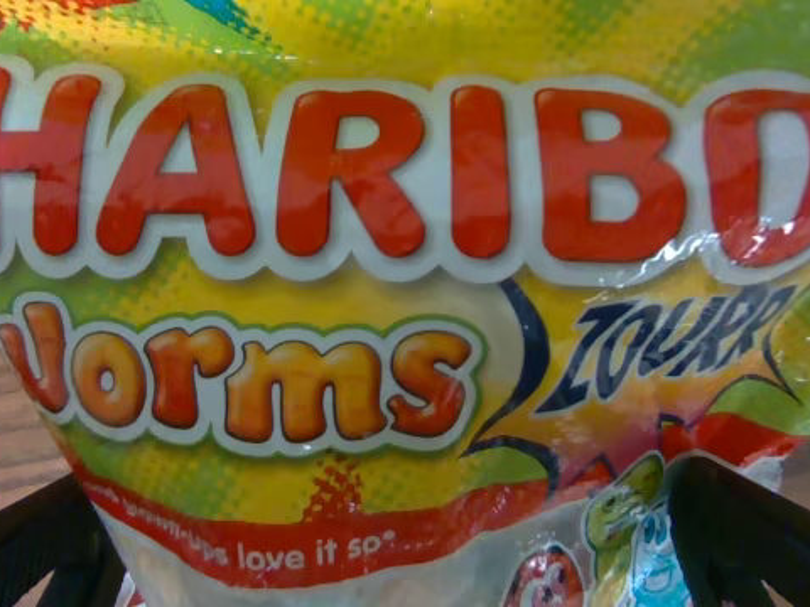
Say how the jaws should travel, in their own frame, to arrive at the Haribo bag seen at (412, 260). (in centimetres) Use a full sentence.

Reaching the Haribo bag means the fingers travel 0.1 centimeters to the right, 5.2 centimeters up and 1.9 centimeters back.

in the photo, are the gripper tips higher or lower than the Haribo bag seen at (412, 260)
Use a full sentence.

In the photo, the gripper tips appear lower than the Haribo bag seen at (412, 260).

